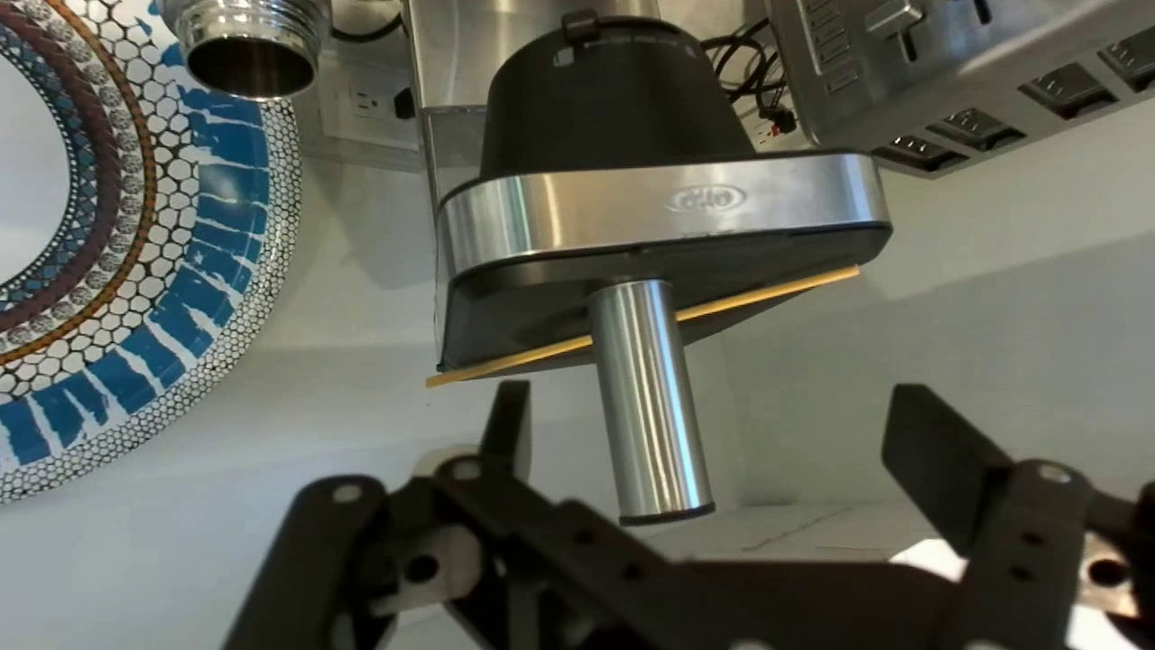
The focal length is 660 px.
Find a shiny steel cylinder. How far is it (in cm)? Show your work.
Location: (652, 407)
Opposite edges: (632, 283), (668, 521)
Size in the image = sqrt((668 - 632)^2 + (521 - 283)^2) = 241 px
True size: about 8.0 cm
Depth = focal length * true size / size in the image = 660 * 8.0 / 241 = 21.9 cm
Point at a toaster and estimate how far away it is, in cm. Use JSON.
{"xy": [974, 63], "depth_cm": 44.1}
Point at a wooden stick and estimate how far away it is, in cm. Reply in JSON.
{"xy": [767, 293], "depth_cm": 27.0}
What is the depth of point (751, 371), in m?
0.894
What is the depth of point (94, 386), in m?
0.437
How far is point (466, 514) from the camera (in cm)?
10.4
